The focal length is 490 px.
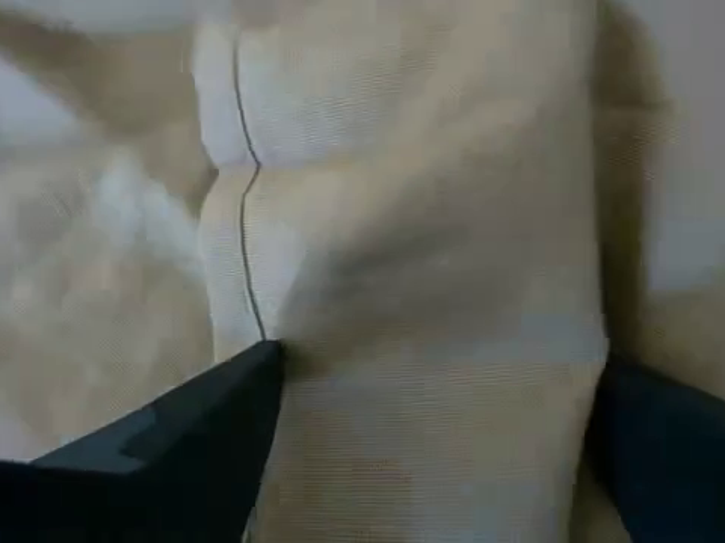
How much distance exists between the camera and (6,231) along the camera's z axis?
0.466 feet

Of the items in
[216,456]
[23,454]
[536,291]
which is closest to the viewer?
[216,456]

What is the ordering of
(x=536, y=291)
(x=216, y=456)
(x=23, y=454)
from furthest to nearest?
(x=23, y=454) → (x=536, y=291) → (x=216, y=456)

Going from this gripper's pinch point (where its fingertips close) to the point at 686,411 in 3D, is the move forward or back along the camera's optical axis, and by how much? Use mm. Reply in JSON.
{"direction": "back", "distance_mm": 38}

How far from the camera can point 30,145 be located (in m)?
0.15

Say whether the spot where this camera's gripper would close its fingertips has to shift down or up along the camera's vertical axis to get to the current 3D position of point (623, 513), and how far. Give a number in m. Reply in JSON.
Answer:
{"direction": "down", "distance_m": 0.022}

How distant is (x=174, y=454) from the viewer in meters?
0.06

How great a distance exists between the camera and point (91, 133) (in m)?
0.14

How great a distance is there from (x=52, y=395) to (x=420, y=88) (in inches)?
4.78

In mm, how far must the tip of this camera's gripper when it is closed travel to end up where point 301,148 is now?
58

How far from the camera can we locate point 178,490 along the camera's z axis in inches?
2.50

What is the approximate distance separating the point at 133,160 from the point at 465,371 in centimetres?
10.6

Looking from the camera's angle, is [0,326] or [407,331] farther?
[0,326]

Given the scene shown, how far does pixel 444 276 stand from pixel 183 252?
71 mm

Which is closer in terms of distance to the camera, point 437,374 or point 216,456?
point 216,456

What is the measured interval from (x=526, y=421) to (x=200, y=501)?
0.06 meters

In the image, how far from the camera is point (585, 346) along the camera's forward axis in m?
0.10

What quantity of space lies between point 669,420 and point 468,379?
0.04 meters

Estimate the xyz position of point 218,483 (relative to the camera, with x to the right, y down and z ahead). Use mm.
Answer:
(-22, 33, 75)

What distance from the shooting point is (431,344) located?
10.2 centimetres

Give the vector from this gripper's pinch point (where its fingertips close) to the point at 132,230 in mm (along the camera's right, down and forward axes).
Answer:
(-77, -32, 26)

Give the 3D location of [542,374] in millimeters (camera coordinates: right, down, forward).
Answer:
(36, 20, 95)

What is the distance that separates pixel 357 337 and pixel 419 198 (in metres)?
0.03

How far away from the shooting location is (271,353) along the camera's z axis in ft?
0.32

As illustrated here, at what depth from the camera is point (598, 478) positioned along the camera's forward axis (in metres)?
0.09

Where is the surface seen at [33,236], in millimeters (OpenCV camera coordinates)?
(-93, -10, 141)

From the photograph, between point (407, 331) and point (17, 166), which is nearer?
point (407, 331)
